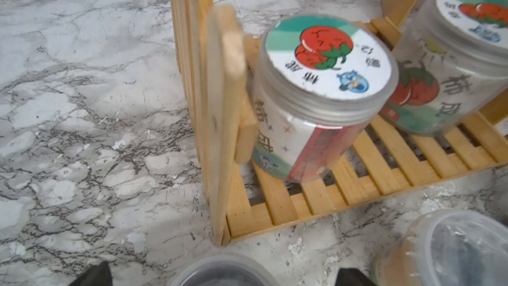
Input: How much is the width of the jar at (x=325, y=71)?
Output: 72 mm.
